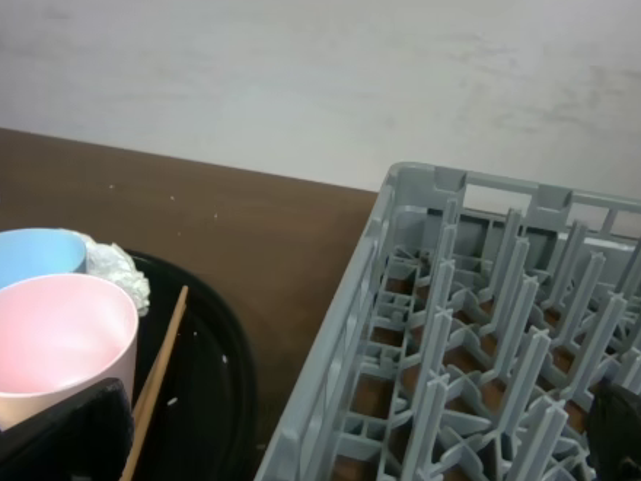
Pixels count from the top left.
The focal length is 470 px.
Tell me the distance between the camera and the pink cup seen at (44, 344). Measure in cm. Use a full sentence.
The z-distance from the camera to the pink cup seen at (44, 344) is 27.0 centimetres.
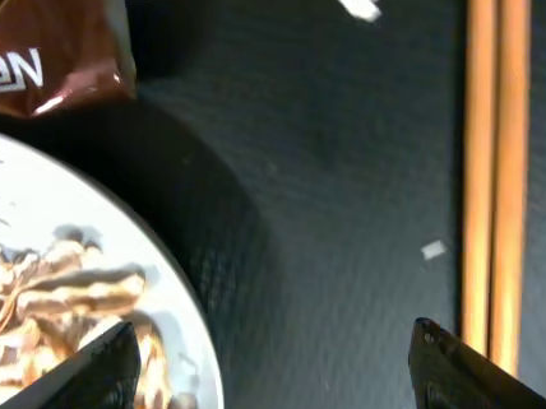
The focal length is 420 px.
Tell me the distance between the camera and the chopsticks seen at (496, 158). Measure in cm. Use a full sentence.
The z-distance from the camera to the chopsticks seen at (496, 158) is 12.5 centimetres.
